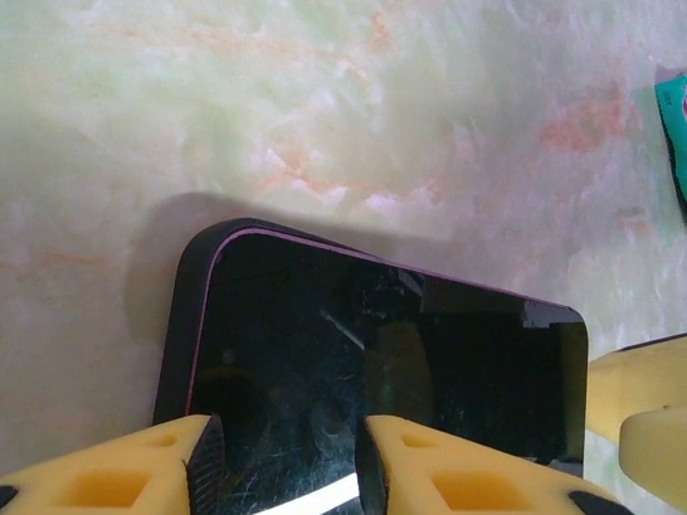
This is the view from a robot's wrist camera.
**To place a caption next to the teal snack packet seen at (671, 93) inside the gap between the teal snack packet seen at (671, 93) and the gripper, should it sit to the left or right of the teal snack packet seen at (671, 93)?**
Left

**Moving a pointer rightward across the image, is the teal snack packet seen at (671, 93) reached after the phone seen at (302, 335)?**
Yes

**First claim: the phone seen at (302, 335) is nearer the camera than the teal snack packet seen at (671, 93). Second claim: the teal snack packet seen at (671, 93) is nearer the camera than the phone seen at (302, 335). Which is false, the first claim or the second claim?**
The second claim

**Would a line sliding down from the top of the photo reach the teal snack packet seen at (671, 93) before the phone seen at (302, 335)?**
Yes

